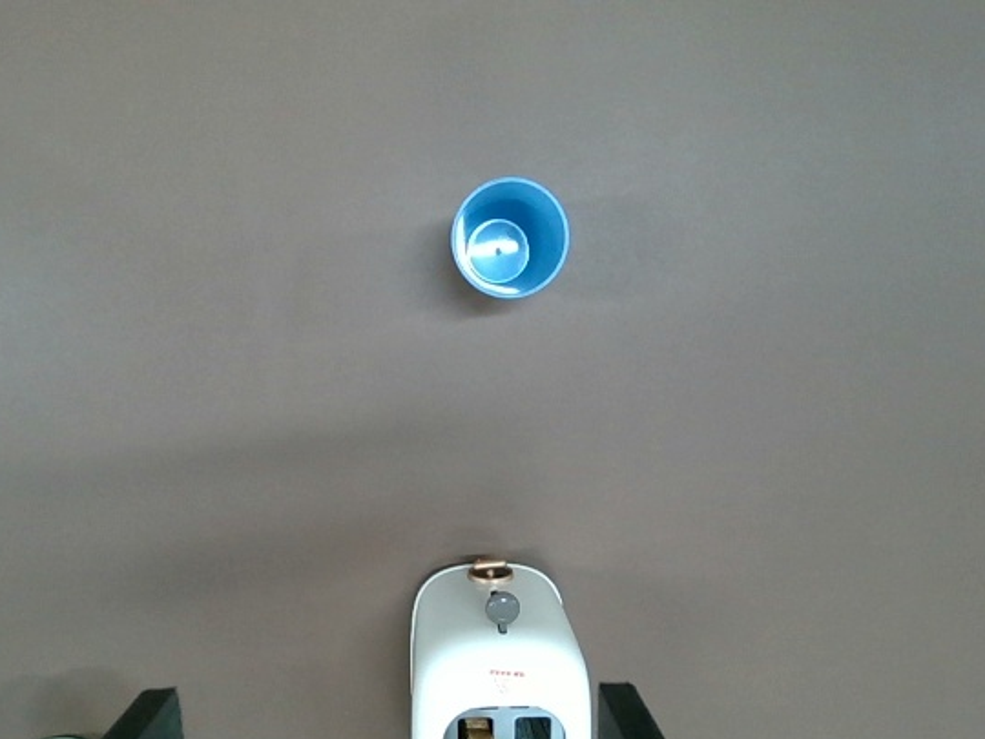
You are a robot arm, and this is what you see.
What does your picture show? It shows a blue cup and a white rounded appliance-like object on a plain grey-brown surface, with dark gripper fingers at the bottom edge.
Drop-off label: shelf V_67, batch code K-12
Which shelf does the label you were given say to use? The label says to use shelf V_67.
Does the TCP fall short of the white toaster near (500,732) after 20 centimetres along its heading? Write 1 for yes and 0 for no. 1
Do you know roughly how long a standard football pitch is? About 105 metres.
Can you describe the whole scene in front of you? I'm looking down at a plain grey-brown surface with an open blue cup standing on it. Below the cup in the view is a white, rounded object with a copper-coloured piece and a grey knob, cut off by the bottom edge. Dark gripper fingers show at the bottom of the view.
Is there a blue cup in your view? Yes, there is.
